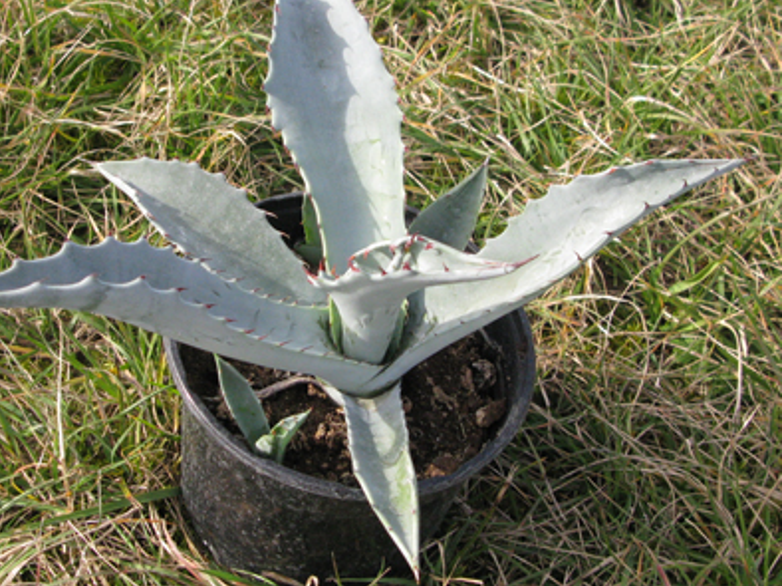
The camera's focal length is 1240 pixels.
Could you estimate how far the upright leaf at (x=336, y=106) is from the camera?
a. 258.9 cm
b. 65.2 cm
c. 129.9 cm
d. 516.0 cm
b. 65.2 cm
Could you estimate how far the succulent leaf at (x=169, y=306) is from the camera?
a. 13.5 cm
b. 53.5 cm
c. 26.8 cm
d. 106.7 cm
b. 53.5 cm
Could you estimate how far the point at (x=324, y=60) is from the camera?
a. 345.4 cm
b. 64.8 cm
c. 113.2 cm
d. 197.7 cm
b. 64.8 cm
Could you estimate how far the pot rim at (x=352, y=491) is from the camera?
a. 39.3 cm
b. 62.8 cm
b. 62.8 cm
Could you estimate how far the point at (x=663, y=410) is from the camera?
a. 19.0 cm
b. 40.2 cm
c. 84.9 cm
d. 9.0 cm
c. 84.9 cm
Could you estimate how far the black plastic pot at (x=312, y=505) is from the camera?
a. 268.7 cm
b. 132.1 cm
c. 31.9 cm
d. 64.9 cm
d. 64.9 cm
